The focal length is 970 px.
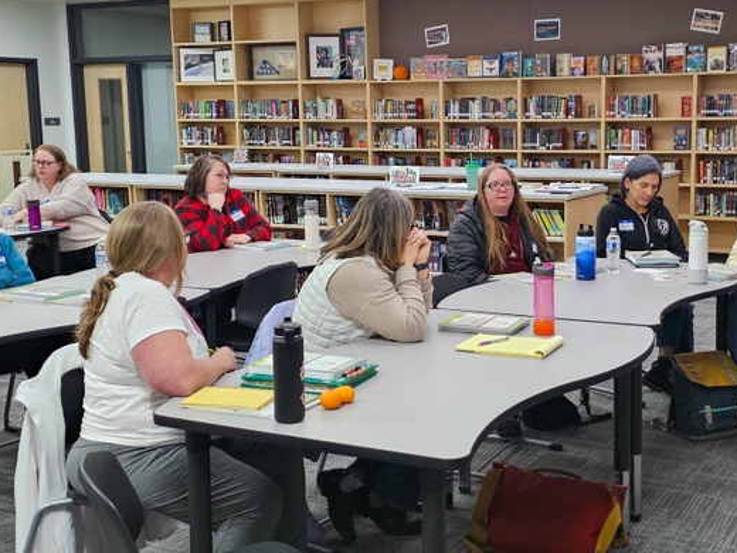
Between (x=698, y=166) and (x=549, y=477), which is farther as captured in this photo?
(x=698, y=166)

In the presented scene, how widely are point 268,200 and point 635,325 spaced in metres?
4.27

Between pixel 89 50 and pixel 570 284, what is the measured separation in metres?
10.2

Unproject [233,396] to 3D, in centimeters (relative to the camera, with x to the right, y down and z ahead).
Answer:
(-32, 29, 233)

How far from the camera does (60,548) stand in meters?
2.48

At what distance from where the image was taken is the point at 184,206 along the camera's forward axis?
16.7 ft

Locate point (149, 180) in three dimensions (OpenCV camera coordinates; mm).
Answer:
(-1627, -711, 7241)

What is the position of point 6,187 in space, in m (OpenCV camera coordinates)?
(-4.06, -0.99, 10.95)

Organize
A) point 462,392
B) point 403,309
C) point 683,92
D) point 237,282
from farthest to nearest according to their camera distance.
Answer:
point 683,92
point 237,282
point 403,309
point 462,392

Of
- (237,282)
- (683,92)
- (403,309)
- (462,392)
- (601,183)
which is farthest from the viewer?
(683,92)

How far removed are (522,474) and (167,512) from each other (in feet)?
3.82

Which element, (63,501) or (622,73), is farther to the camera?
(622,73)

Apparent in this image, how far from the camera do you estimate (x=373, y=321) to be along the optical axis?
2.86 metres

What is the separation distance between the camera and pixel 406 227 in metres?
2.97

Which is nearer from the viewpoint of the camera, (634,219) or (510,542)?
(510,542)

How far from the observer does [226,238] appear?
5079 millimetres

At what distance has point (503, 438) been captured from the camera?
3975 millimetres

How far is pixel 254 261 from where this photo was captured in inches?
181

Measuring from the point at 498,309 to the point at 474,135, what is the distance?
6932mm

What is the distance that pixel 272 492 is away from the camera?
2420mm

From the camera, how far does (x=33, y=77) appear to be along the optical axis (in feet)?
40.8

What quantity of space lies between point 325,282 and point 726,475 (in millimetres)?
1802

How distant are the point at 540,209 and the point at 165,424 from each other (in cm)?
394
